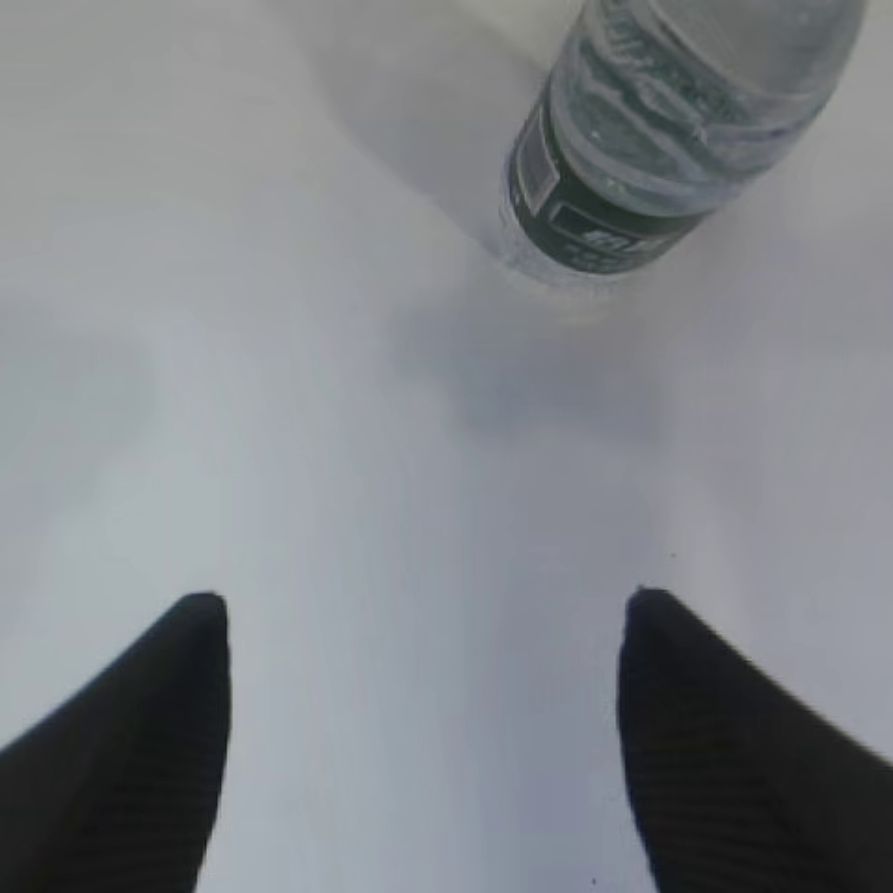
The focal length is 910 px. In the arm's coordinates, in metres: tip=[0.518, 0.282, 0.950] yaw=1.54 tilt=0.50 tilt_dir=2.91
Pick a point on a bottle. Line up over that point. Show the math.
Bottle: pixel (676, 101)
Where the gripper would land: (359, 581)
Offset right in the picture ≈ 0.056 m
Offset up in the picture ≈ 0.104 m
Picture right, in the arm's axes = (cos(yaw), sin(yaw)) = (cos(1.54), sin(1.54)) = (0.031, 1.000)
Picture up, in the arm's axes = (-sin(yaw), cos(yaw)) = (-1.000, 0.031)
Move = offset right * picture right + offset up * picture up = 0.056 * (0.031, 1.000) + 0.104 * (-1.000, 0.031) = (-0.102, 0.059) m
Target = tip + move = (0.518, 0.282) + (-0.102, 0.059) = (0.416, 0.341) m
Length of the move = sqrt((-0.102)^2 + 0.059^2) = 0.118 m
Lined up already (within 0.02 m)? 0.118 >= 0.02, so no
